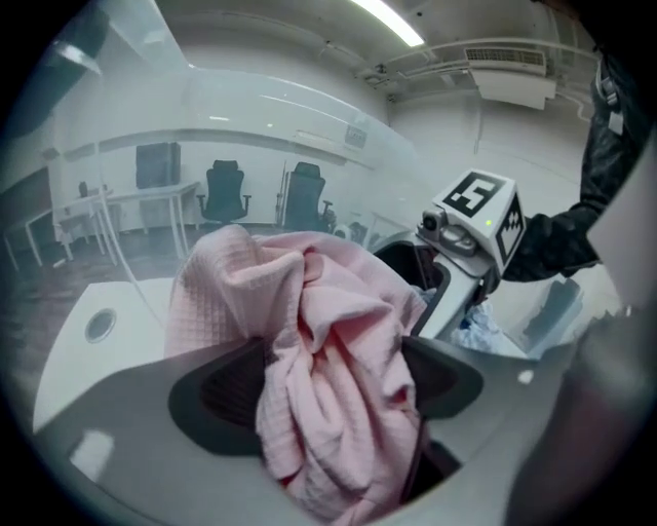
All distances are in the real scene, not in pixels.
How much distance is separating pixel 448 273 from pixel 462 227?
5.1cm

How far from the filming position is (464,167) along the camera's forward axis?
60.50 inches

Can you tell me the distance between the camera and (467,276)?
0.115 meters

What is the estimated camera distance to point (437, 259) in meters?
0.145

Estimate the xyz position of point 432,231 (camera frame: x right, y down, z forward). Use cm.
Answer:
(11.1, -3.5, 15.5)

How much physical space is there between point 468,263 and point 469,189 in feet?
0.261

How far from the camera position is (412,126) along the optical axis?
6.516 ft

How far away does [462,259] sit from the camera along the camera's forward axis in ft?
0.405

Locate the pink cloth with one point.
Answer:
(329, 361)

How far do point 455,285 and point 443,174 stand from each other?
259.5cm

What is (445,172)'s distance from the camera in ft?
5.813

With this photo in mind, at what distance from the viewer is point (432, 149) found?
1.830 meters

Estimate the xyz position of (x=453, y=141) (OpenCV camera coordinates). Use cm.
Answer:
(173.1, -175.3, 154.9)

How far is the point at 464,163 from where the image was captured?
1521 mm
